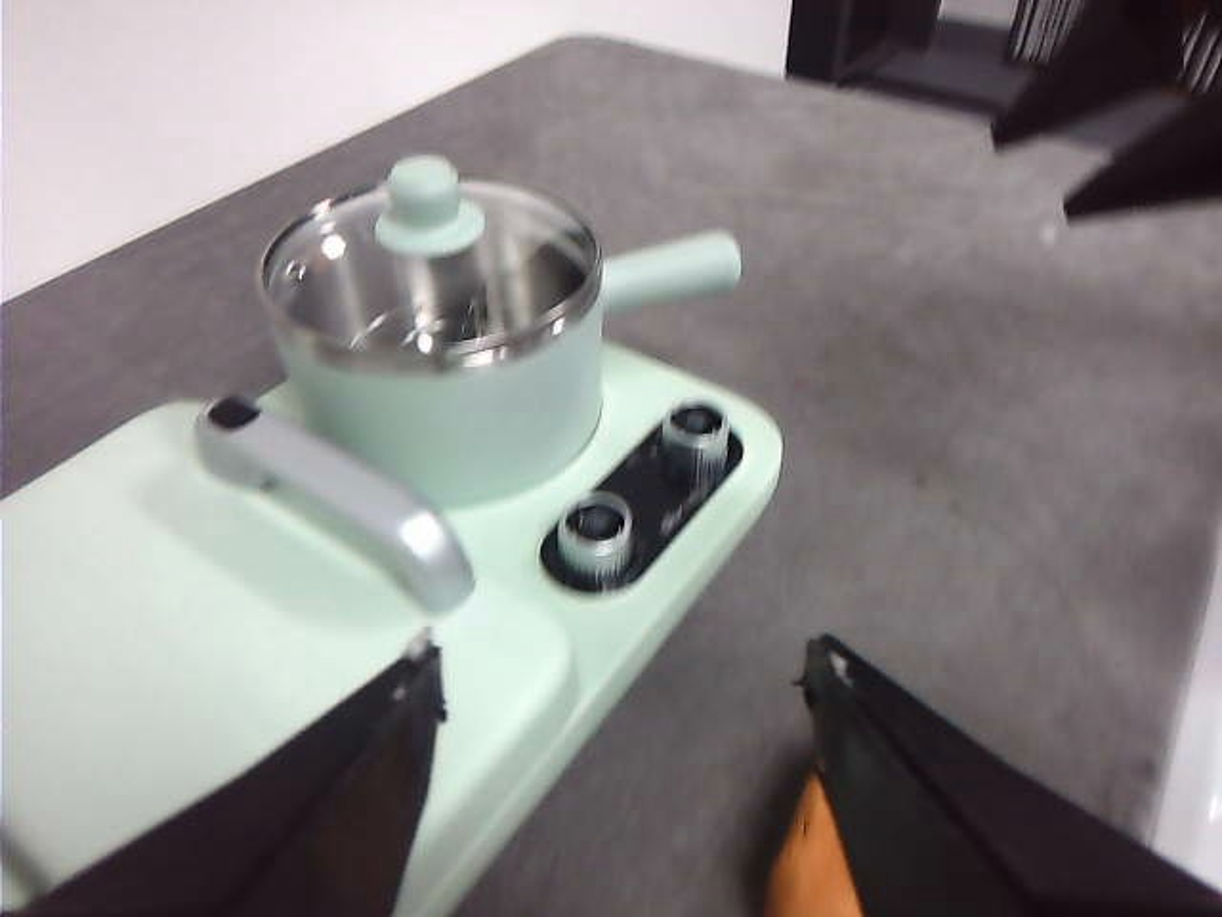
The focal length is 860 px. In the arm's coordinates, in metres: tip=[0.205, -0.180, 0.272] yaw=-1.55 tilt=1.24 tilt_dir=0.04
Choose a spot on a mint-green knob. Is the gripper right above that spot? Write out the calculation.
Mint-green knob: at (430, 220)
Spot straight below the gripper: below the image
Error right in the image ≈ -0.089 m
Error up in the image ≈ 0.284 m
Image right, in the arm's axes = (cos(yaw), sin(yaw)) = (cos(-1.55), sin(-1.55)) = (0.021, -1.000)
Image up, in the arm's axes = (-sin(yaw), cos(yaw)) = (1.000, 0.021)
Move = error right × image right + error up × image up = -0.089 × (0.021, -1.000) + 0.284 × (1.000, 0.021) = (0.282, 0.095) m
Goal = tip + move = (0.205, -0.180) + (0.282, 0.095) = (0.487, -0.085) m
Distance to move = √(0.282² + 0.095²) = 0.298 m
Lined up (within 0.02 m)? 0.298 ≥ 0.02, so no
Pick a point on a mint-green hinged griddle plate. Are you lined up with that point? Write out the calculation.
Mint-green hinged griddle plate: at (188, 621)
Spot straight below the gripper: below the image
Error right in the image ≈ -0.174 m
Error up in the image ≈ 0.138 m
Image right, in the arm's axes = (cos(yaw), sin(yaw)) = (cos(-1.55), sin(-1.55)) = (0.021, -1.000)
Image up, in the arm's axes = (-sin(yaw), cos(yaw)) = (1.000, 0.021)
Move = error right × image right + error up × image up = -0.174 × (0.021, -1.000) + 0.138 × (1.000, 0.021) = (0.134, 0.177) m
Goal = tip + move = (0.205, -0.180) + (0.134, 0.177) = (0.339, -0.003) m
Distance to move = √(0.134² + 0.177²) = 0.222 m
Lined up (within 0.02 m)? 0.222 ≥ 0.02, so no
